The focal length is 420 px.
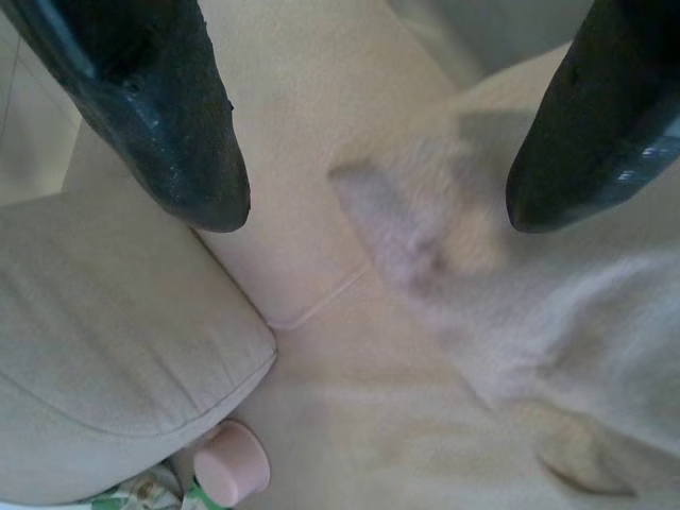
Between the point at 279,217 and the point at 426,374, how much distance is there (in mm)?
154

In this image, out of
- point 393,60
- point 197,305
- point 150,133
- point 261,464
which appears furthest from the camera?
point 261,464

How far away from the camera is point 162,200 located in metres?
0.076

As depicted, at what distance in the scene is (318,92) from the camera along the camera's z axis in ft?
0.871

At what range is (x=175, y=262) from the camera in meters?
0.327

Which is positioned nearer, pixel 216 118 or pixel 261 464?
pixel 216 118

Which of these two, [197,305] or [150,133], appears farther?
[197,305]

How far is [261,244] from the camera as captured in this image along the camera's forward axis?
0.337 m

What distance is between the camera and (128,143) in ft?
0.202

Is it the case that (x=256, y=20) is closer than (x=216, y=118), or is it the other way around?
(x=216, y=118)

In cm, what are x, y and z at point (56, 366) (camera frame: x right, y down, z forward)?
(-17.0, 6.1, 25.2)

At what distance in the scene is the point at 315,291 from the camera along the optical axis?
326 millimetres

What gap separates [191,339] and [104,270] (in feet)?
0.245

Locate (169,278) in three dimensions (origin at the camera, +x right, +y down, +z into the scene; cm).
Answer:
(-12.9, 1.2, 31.6)

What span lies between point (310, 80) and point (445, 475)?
0.972 ft

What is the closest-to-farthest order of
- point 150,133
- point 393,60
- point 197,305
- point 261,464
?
point 150,133, point 393,60, point 197,305, point 261,464

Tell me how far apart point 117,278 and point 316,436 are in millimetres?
216

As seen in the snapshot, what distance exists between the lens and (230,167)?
3.44 inches

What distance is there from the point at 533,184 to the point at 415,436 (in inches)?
10.85

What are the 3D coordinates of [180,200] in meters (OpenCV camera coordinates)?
(-0.029, -0.011, 0.075)

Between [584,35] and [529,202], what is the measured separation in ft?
0.114

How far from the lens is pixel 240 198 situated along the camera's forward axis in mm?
98

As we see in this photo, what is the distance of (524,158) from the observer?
9.7 centimetres
